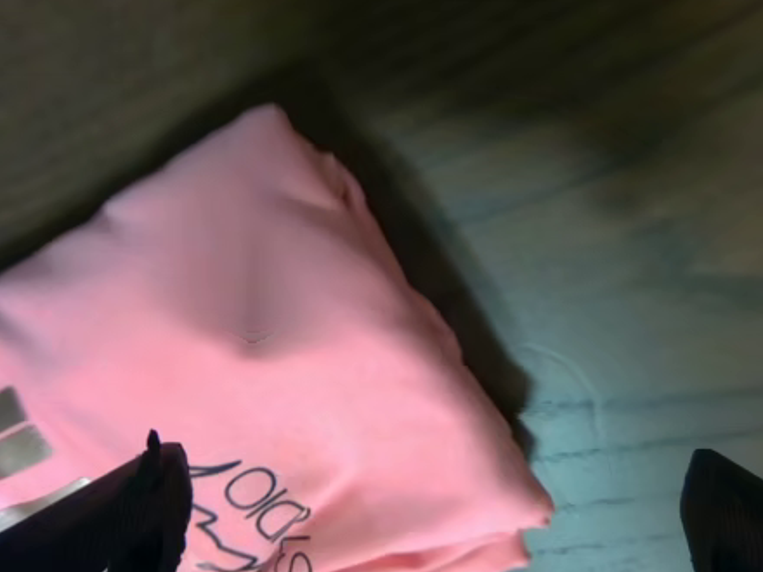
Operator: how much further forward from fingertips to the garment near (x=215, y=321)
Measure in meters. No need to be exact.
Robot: 0.02 meters
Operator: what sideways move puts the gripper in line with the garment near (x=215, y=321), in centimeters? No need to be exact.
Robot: left by 4 centimeters
